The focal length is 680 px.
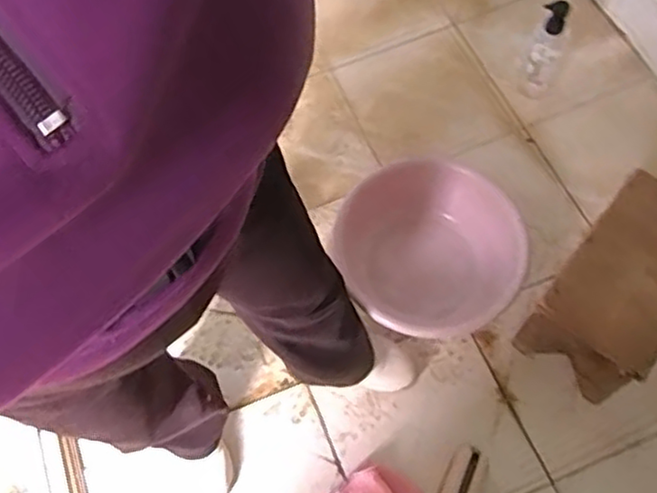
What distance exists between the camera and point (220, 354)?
4.061 ft

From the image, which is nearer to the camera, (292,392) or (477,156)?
(292,392)

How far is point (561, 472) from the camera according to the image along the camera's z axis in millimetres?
1157

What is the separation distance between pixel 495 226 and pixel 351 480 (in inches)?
19.96

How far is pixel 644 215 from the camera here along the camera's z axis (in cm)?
110.0

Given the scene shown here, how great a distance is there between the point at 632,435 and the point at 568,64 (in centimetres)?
78.0

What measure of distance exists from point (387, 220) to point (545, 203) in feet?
1.020

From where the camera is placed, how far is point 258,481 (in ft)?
3.806

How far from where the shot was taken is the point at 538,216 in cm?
134.3

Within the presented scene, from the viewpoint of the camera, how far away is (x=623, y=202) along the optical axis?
1.110m

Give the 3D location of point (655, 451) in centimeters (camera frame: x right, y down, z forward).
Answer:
(53.4, 33.3, 117.6)

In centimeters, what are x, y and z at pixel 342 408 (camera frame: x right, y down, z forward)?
(2.2, 27.9, 120.8)

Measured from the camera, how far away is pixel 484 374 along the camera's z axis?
122.7cm

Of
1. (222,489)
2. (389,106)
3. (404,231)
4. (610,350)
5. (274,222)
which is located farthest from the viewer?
(389,106)

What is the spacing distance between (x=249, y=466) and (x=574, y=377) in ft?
1.886

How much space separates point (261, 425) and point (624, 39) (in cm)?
113.3

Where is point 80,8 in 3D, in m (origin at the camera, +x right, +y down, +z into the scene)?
(-0.059, -0.057, 0.158)

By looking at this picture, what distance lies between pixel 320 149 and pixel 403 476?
2.123ft

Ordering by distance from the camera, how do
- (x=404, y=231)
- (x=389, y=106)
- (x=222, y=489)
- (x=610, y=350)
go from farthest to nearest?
(x=389, y=106) → (x=404, y=231) → (x=222, y=489) → (x=610, y=350)

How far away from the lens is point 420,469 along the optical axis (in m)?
1.154

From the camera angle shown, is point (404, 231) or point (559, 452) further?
point (404, 231)

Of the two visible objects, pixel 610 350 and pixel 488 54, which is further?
pixel 488 54

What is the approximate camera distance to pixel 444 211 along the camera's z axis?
1.300 m
